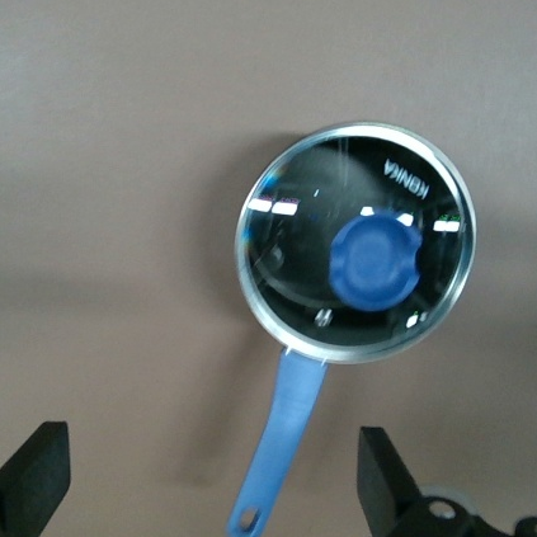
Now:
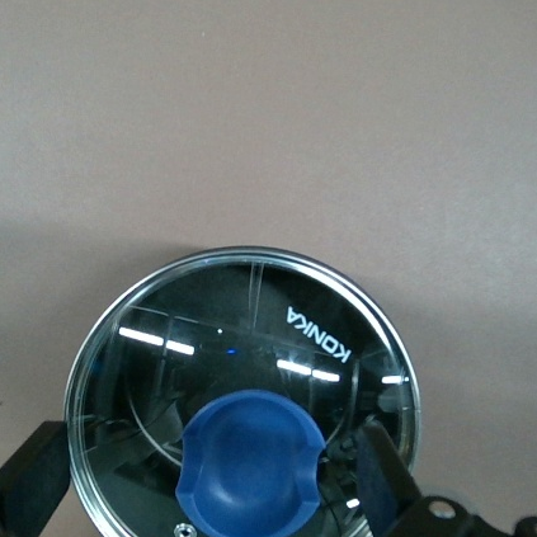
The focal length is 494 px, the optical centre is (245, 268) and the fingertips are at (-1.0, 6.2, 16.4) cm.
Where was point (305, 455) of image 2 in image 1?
[408, 249]
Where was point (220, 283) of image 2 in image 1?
[338, 148]
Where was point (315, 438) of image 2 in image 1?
[414, 239]
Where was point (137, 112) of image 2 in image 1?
[238, 29]
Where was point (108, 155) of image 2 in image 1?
[219, 67]
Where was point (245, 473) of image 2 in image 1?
[371, 264]
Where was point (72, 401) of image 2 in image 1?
[241, 237]
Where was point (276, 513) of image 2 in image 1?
[392, 286]
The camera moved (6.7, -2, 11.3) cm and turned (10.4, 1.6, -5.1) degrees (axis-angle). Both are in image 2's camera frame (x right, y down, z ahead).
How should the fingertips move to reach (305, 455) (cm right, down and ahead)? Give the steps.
Match in image 1: (408, 249)
Lens distortion: small
With the camera's turn undone = (408, 249) rotated by (-10.4, -1.6, 5.1) degrees = (392, 353)
Disparity in y = 353 - 455 = -102 px
Pixels from centre = 353 - 268 = 85 px
Depth = (focal length * move down - pixels from centre * move ahead) / disparity = (494 * (-2) - 85 * 11.3) / (-102) = (-988 - 960.5) / (-102) = -1948.5 / (-102) = 19.1 cm
Right of the camera = (x - centre x) * depth / focal length = (305 - 245) * 19.1 / 494 = 2.3 cm
Down from the camera = (y - centre y) * depth / focal length = (455 - 268) * 19.1 / 494 = 7.2 cm
From the fingertips = (right, down, depth) - fingertips = (2.3, 7.2, 19.1) - (-1.0, 6.2, 16.4) = (3.3, 1.0, 2.7) cm
Between the fingers? no
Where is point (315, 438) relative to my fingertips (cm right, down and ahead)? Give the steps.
Match in image 1: (414, 239)
Lens distortion: small
With the camera's turn undone = (414, 239) rotated by (-10.4, -1.6, 5.1) degrees = (398, 343)
Disparity in y = 343 - 438 = -95 px
Pixels from centre = 343 - 268 = 75 px
Depth = (focal length * move down - pixels from centre * move ahead) / disparity = (494 * (-2) - 75 * 11.3) / (-95) = (-988 - 847.5) / (-95) = -1835.5 / (-95) = 19.3 cm
Right of the camera = (x - centre x) * depth / focal length = (315 - 245) * 19.3 / 494 = 2.7 cm
Down from the camera = (y - centre y) * depth / focal length = (438 - 268) * 19.3 / 494 = 6.6 cm
From the fingertips = (right, down, depth) - fingertips = (2.7, 6.6, 19.3) - (-1.0, 6.2, 16.4) = (3.7, 0.4, 2.9) cm
Between the fingers? no
